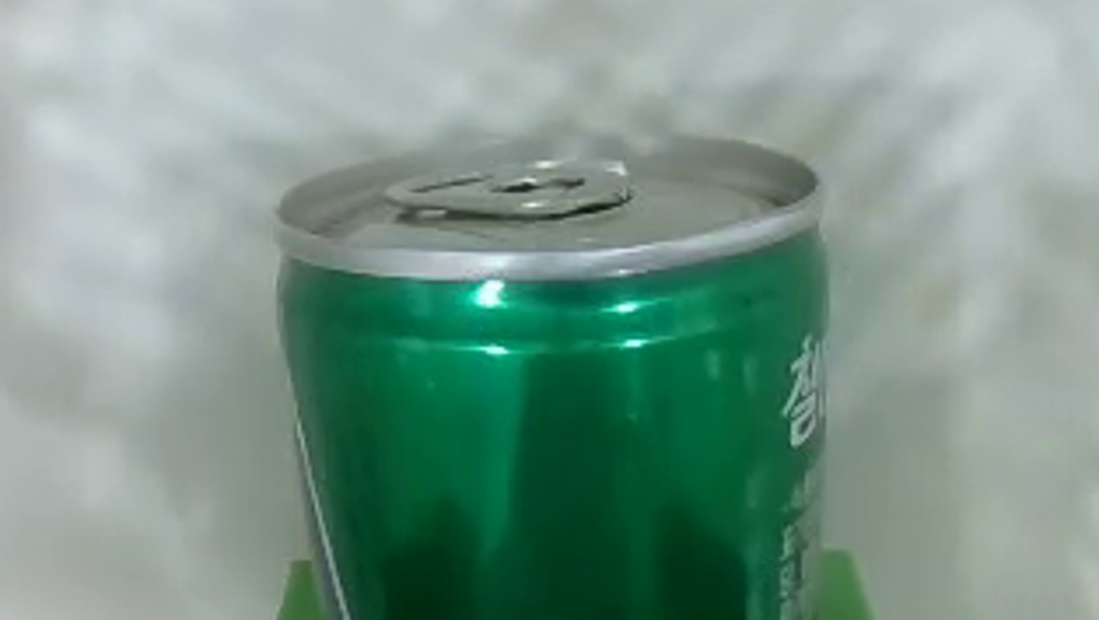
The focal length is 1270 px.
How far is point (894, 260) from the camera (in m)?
0.15
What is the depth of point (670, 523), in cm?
10.6
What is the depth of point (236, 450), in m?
0.16
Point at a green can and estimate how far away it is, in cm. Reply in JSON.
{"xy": [558, 348], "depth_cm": 10.1}
